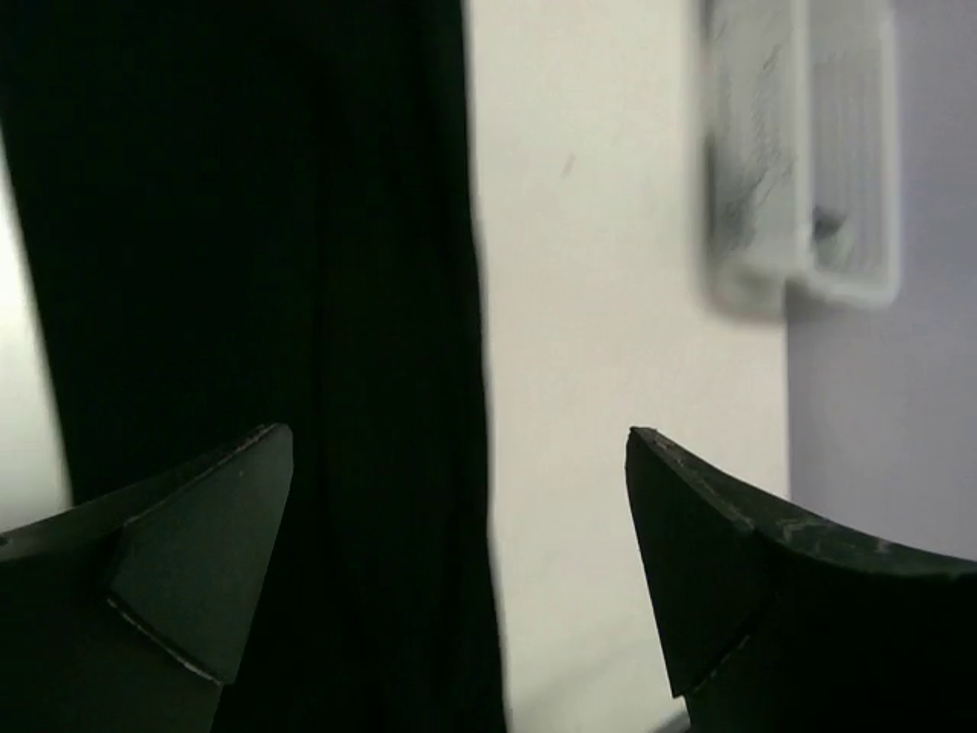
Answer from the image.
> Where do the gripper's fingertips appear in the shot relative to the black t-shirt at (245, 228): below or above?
below
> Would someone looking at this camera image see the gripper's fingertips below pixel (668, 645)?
nope
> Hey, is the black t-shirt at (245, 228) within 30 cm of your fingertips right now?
yep
